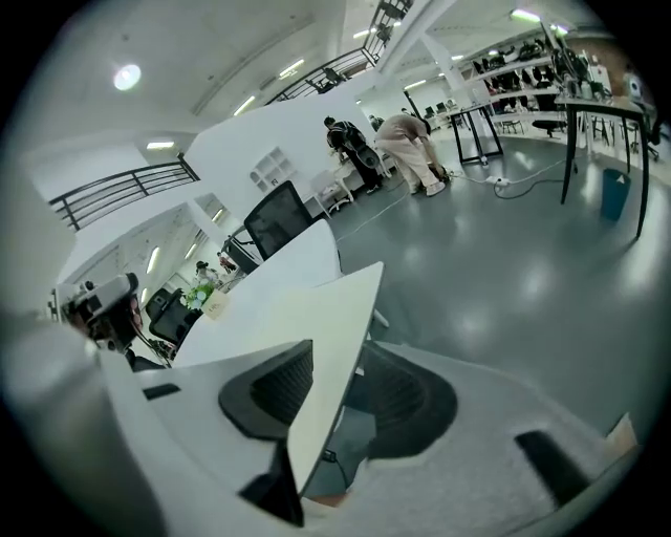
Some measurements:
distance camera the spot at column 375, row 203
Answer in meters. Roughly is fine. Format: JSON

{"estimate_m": 2.4}

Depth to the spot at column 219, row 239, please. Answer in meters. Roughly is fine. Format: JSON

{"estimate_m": 3.0}

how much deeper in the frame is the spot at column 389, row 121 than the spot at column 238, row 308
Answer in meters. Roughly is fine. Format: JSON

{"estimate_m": 0.9}

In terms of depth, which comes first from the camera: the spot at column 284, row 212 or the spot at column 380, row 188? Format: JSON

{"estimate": "spot at column 284, row 212"}

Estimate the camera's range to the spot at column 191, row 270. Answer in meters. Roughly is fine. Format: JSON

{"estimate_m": 5.6}

